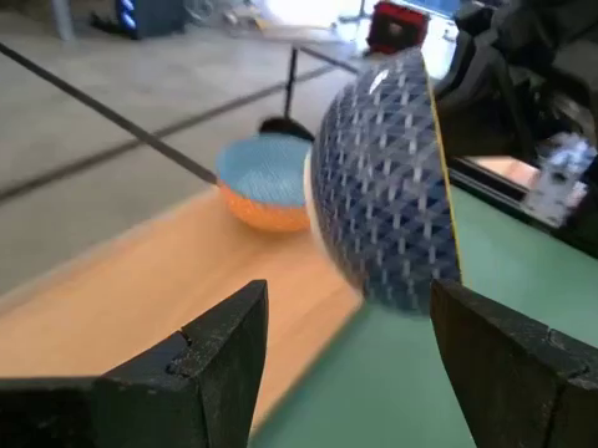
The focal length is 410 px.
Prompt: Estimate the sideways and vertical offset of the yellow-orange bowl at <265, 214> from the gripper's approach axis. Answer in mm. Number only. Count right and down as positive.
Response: [-55, 59]

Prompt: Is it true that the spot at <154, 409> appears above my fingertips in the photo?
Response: no

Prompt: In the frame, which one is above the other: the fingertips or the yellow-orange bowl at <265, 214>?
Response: the yellow-orange bowl at <265, 214>

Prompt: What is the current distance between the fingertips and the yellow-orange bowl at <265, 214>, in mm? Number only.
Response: 265

